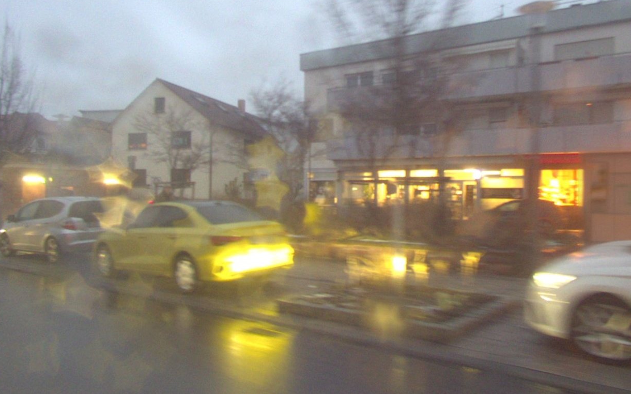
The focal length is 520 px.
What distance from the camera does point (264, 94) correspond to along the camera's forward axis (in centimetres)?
1492

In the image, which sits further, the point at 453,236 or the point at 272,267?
the point at 453,236

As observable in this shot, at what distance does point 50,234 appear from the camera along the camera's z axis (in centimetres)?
1160

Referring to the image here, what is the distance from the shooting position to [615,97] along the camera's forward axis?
23.1 metres

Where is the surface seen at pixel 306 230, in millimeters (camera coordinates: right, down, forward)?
(-229, 830, 13188)

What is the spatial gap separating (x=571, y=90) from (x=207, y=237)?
20.8 m

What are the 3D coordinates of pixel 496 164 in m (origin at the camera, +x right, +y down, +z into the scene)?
(8.72, -1.53, 25.08)

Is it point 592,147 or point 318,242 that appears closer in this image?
point 318,242

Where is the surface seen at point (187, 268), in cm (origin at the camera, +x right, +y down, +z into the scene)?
(-196, 105, 783)

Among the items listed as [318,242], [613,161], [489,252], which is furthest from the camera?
[613,161]

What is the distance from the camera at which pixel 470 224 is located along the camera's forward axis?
38.2ft

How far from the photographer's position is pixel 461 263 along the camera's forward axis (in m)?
9.78

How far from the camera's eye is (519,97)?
83.0 feet

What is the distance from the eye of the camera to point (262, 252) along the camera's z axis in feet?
26.2

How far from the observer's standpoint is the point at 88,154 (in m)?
49.2

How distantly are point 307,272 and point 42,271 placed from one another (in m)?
5.74

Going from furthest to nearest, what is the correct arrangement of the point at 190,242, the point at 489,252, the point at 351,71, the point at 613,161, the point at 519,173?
1. the point at 519,173
2. the point at 613,161
3. the point at 489,252
4. the point at 190,242
5. the point at 351,71

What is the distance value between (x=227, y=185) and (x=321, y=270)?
29184 millimetres

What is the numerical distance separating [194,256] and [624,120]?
22290 mm

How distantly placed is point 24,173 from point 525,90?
23148mm

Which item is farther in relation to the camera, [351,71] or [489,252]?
[489,252]

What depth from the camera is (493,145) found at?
81.7ft

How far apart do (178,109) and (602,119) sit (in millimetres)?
26621
